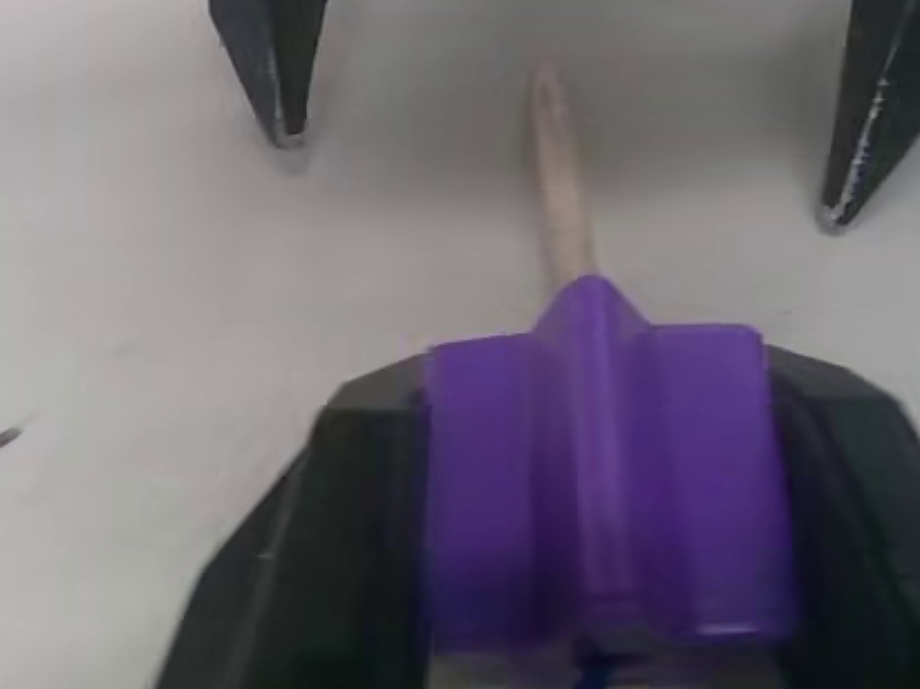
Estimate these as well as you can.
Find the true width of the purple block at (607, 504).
2.9 centimeters
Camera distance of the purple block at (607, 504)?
6.7 centimeters
